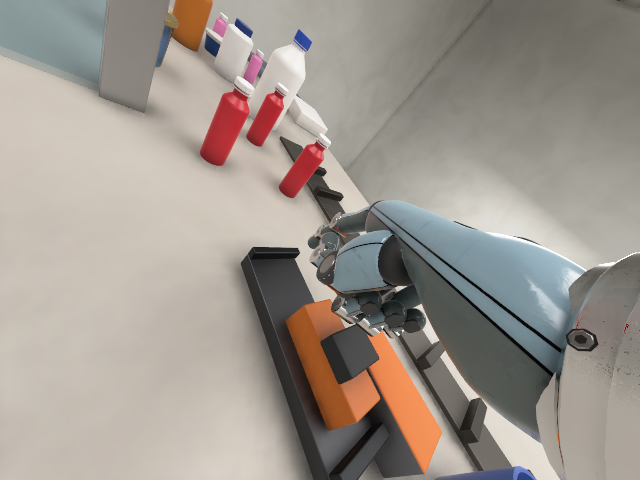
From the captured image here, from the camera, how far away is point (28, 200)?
18.5 centimetres

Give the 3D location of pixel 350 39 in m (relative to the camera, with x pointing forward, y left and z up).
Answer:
(2.410, -0.324, 2.128)

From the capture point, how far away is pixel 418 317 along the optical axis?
13.6cm

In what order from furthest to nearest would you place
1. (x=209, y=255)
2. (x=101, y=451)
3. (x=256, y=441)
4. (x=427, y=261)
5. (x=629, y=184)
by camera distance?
(x=629, y=184) > (x=209, y=255) > (x=256, y=441) > (x=101, y=451) > (x=427, y=261)

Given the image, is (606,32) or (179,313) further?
(606,32)

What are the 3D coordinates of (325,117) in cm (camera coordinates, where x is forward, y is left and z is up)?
(304.2, -7.4, 164.1)

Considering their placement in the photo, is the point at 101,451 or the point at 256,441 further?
the point at 256,441

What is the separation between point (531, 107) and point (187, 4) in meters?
3.336

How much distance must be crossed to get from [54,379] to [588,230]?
3.374 metres

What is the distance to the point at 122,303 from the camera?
180 millimetres

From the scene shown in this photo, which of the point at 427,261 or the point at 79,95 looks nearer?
the point at 427,261

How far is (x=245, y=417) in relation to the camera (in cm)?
18.3

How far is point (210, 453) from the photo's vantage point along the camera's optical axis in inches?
6.22

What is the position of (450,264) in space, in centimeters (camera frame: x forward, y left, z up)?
(6.8, -3.9, -0.7)

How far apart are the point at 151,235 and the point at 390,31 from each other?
3395 millimetres

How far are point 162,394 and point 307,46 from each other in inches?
26.28

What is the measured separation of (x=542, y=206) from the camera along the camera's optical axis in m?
2.366

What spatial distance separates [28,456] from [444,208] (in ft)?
11.227

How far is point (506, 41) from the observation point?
2623 mm

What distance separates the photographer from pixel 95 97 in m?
0.302

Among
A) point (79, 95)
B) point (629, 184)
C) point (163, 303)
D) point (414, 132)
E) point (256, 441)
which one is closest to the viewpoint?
point (256, 441)

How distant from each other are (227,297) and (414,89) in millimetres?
4096

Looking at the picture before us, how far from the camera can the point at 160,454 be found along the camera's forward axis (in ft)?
0.472
